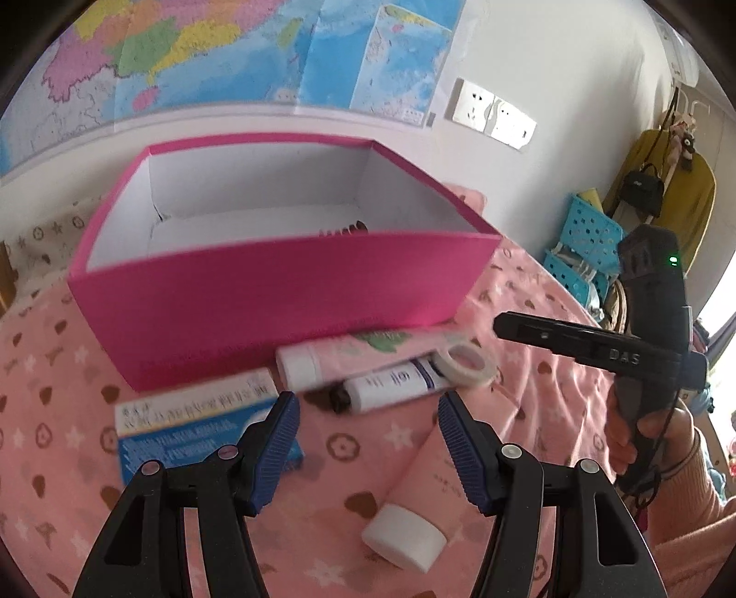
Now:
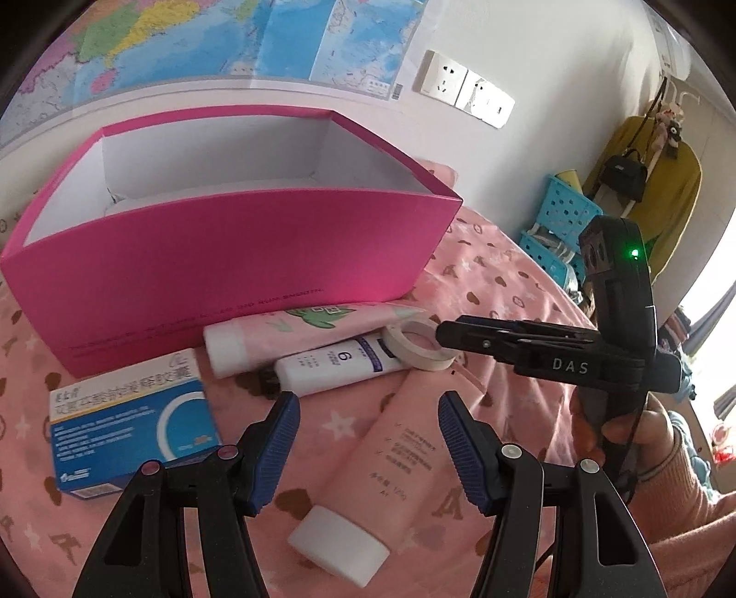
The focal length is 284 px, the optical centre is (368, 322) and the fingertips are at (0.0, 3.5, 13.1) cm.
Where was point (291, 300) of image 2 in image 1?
[355, 326]
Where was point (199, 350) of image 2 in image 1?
[273, 370]
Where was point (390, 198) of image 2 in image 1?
[439, 239]
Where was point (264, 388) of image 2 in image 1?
[335, 405]
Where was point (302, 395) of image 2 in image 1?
[368, 410]
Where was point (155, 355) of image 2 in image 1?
[231, 373]
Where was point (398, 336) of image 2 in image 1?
[446, 358]
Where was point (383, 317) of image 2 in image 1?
[435, 341]
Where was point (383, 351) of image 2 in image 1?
[434, 372]
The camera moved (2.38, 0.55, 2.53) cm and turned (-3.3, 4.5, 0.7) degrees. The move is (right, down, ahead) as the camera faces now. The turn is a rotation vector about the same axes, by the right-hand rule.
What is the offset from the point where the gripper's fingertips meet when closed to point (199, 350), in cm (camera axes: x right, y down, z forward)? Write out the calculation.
Match in image 1: (273, 370)
Lens distortion: too large to triangulate
Estimated depth ≈ 15.9 cm
Right of the camera ≈ -10.9 cm
Down from the camera ≈ 1.8 cm
Offset = (right, down, depth) − fingertips = (-10.9, 1.8, 15.9) − (0.0, 3.5, 13.1) = (-10.9, -1.7, 2.8) cm
Is that point where the fingertips would close? no
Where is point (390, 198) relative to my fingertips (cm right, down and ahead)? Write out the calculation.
Match in image 1: (439, 239)
Lens distortion: too large to triangulate
Estimated depth ≈ 15.0 cm
Right of the camera ≈ 1.2 cm
Down from the camera ≈ -7.0 cm
Offset = (right, down, depth) − fingertips = (1.2, -7.0, 15.0) − (0.0, 3.5, 13.1) = (1.2, -10.5, 1.9) cm
Is that point where the fingertips would close? no
